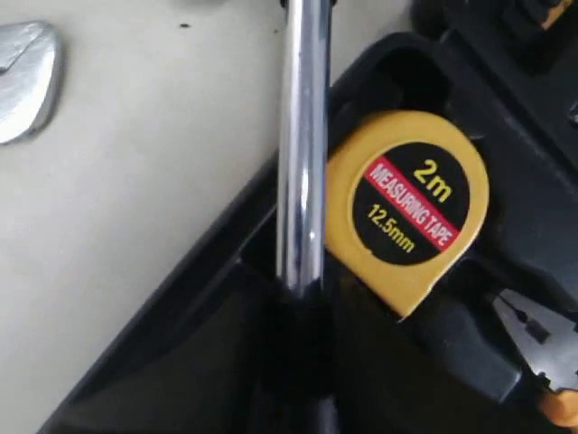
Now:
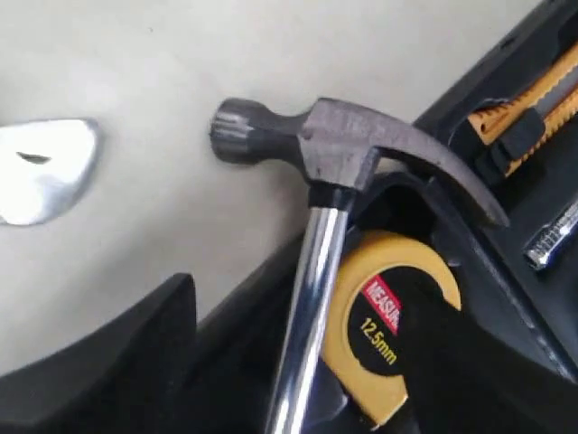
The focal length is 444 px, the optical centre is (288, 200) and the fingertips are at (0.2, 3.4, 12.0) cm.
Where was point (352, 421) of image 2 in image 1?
[380, 316]
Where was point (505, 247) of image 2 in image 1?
[544, 112]
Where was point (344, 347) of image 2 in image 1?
[353, 238]
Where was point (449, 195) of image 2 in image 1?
[467, 53]
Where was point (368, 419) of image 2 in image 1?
[393, 313]
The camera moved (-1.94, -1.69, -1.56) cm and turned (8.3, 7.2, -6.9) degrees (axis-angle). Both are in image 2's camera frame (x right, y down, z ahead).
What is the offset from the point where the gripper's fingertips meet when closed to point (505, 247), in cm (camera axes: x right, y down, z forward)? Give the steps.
Same point in image 1: (544, 112)
Lens distortion: small
Without the rotation = (544, 112) rotated by (-8.3, -7.2, 6.9) degrees = (476, 206)
Parallax in y = 206 − 247 = -41 px
Pixels from centre = 206 − 200 = 6 px
Depth = (focal length × move down − pixels from centre × move ahead) ÷ parallax = (444 × (-1.69) − 6 × (-1.56)) ÷ (-41) = (-750.36 − (-9.36)) ÷ (-41) = -741 ÷ (-41) = 18.1 cm
Right of the camera = (x − centre x) × depth ÷ focal length = (505 − 288) × 18.1 ÷ 444 = 8.8 cm
Down from the camera = (y − centre y) × depth ÷ focal length = (247 − 200) × 18.1 ÷ 444 = 1.9 cm
Offset = (right, down, depth) − fingertips = (8.8, 1.9, 18.1) − (0.2, 3.4, 12.0) = (8.6, -1.5, 6.1) cm
Would closing now pinch that exact spot? no
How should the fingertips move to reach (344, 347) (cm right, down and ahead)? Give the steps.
Same point in image 1: (353, 238)
Lens distortion: small
Without the rotation = (353, 238) rotated by (-8.3, -7.2, 6.9) degrees = (289, 308)
Parallax in x = 289 − 344 = -55 px
Pixels from centre = 289 − 288 = 1 px
Depth = (focal length × move right − pixels from centre × move ahead) ÷ parallax = (444 × (-1.94) − 1 × (-1.56)) ÷ (-55) = (-861.36 − (-1.56)) ÷ (-55) = -859.8 ÷ (-55) = 15.6 cm
Right of the camera = (x − centre x) × depth ÷ focal length = (344 − 288) × 15.6 ÷ 444 = 2.0 cm
Down from the camera = (y − centre y) × depth ÷ focal length = (347 − 200) × 15.6 ÷ 444 = 5.2 cm
Offset = (right, down, depth) − fingertips = (2.0, 5.2, 15.6) − (0.2, 3.4, 12.0) = (1.8, 1.8, 3.6) cm
Would closing now pinch that exact spot? no
